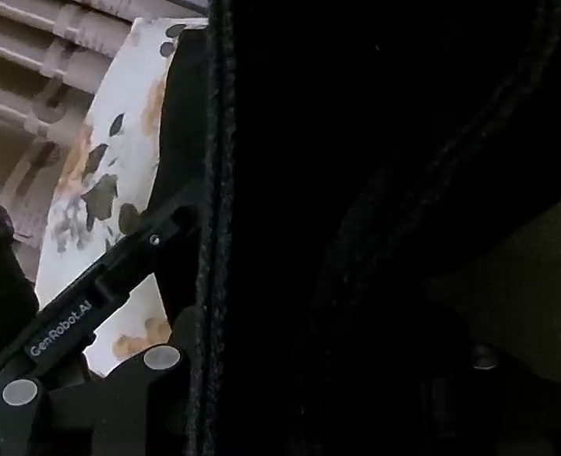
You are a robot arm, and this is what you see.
### between pixel [206, 426] and pixel [102, 126] which is further from camera
Pixel [102, 126]

### How much farther from the viewer is pixel [134, 189] than pixel [550, 283]?
526 millimetres

### From where this photo was taken, how far away is pixel [62, 111]?
916 millimetres

### please estimate depth for pixel [47, 114]
902 millimetres

### Between pixel [102, 126] and pixel [62, 111], what's the distance?
247 millimetres

### If I'm looking through this camera, how far away is pixel [532, 434]?
64 millimetres

### Any idea how far pixel [134, 189] is from pixel [550, 283]?
607 millimetres

